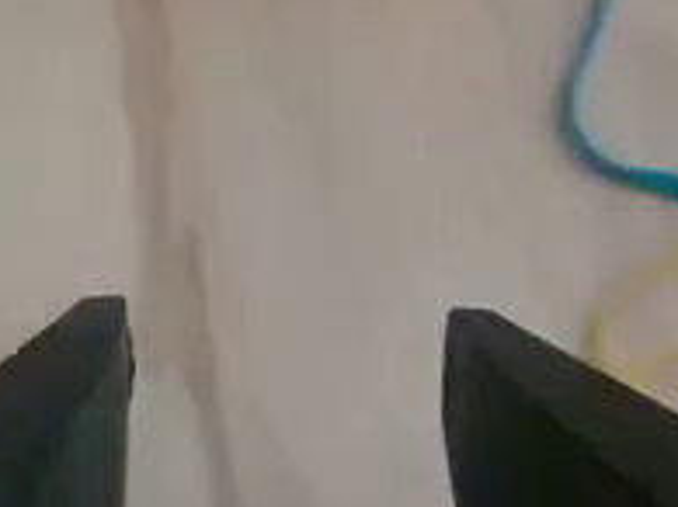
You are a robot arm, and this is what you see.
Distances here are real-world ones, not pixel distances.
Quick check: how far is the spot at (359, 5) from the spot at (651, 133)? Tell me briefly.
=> 6.2 centimetres or so.
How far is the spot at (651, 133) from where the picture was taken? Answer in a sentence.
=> That's 22.8 centimetres.
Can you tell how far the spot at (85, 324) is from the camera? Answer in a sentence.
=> The camera is 9.6 centimetres from the spot at (85, 324).
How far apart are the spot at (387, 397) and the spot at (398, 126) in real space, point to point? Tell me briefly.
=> 5.3 centimetres
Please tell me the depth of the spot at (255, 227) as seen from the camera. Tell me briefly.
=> About 21.3 centimetres from the camera.
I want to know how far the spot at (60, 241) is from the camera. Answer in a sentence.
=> The depth is 20.8 centimetres.
